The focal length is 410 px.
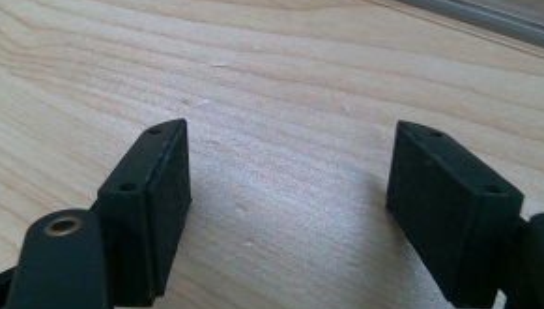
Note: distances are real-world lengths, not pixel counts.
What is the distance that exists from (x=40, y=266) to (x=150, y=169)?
0.024 m

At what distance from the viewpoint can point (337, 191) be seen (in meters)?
0.114

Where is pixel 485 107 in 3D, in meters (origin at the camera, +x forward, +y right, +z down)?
(0.129, 0.067, -0.015)

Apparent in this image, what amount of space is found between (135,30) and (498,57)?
0.124 meters

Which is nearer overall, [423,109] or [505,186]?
[505,186]

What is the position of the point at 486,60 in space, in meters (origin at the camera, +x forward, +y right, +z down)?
(0.138, 0.072, -0.032)

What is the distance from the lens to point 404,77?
133 millimetres

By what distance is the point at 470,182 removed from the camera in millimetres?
71

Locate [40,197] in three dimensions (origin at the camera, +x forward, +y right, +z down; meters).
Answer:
(0.109, -0.064, 0.012)

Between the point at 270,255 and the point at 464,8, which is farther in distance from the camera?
the point at 464,8

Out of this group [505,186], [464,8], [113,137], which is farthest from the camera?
[464,8]

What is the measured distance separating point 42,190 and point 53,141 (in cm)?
1.5

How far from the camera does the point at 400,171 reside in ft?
0.302

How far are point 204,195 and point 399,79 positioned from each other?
0.073m

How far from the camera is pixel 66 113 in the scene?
0.397 ft

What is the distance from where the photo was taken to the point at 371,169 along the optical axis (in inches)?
4.63

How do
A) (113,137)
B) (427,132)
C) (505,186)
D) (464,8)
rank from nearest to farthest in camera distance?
(505,186)
(427,132)
(113,137)
(464,8)

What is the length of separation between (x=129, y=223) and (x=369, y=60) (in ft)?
0.324

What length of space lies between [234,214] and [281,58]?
5.5 cm

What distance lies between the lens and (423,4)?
148 mm

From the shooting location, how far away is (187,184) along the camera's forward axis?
10.4cm

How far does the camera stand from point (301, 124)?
4.85 inches
